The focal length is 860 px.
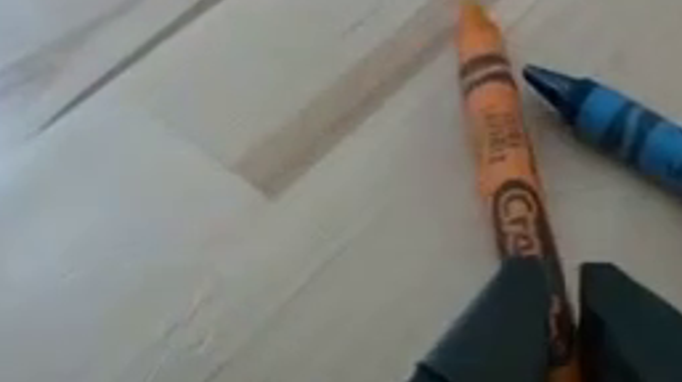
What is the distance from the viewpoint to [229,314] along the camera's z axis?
0.118 m

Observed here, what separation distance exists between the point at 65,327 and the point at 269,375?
0.030m

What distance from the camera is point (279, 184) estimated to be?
0.128m

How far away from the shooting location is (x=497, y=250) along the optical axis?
0.372 feet

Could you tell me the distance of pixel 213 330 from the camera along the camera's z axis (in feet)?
0.384

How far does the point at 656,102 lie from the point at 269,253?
0.197ft

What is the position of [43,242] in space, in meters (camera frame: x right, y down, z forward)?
(-0.041, 0.007, 0.132)

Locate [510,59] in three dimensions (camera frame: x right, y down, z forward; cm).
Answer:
(2.7, -2.1, 13.2)

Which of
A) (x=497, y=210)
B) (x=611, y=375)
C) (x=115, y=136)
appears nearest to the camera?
(x=611, y=375)

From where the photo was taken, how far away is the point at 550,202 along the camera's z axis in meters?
0.116

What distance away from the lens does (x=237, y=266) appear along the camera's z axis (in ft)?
0.400

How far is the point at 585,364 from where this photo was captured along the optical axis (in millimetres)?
92

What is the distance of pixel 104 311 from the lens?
122mm

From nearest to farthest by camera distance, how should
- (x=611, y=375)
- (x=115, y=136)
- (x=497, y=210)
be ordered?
(x=611, y=375)
(x=497, y=210)
(x=115, y=136)

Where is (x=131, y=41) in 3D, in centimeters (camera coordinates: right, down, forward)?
(-3.4, -2.5, 15.2)

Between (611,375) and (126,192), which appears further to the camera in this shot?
(126,192)

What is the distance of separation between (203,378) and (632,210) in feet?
0.197

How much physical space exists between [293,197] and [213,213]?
12mm

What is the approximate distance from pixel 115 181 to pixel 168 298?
23mm

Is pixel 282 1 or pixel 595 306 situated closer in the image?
pixel 595 306

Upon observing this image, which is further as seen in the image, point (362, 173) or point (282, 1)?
point (282, 1)

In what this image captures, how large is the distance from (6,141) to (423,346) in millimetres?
76

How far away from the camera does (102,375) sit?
0.117 m
